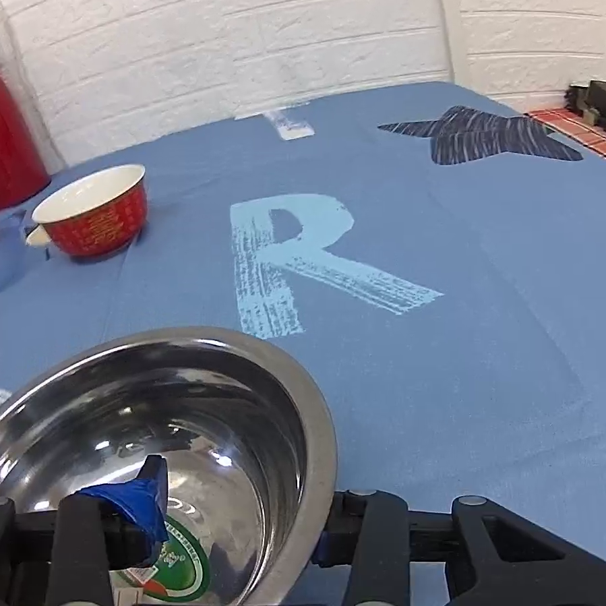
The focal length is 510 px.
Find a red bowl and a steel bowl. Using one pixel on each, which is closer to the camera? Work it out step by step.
Red bowl: pixel (98, 211), depth ≈ 38.7 cm
Steel bowl: pixel (237, 418), depth ≈ 16.2 cm
Compare the depths: 16.2 < 38.7
Answer: steel bowl
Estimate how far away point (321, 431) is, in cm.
12.4
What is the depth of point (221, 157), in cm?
58.4
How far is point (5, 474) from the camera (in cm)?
16.6
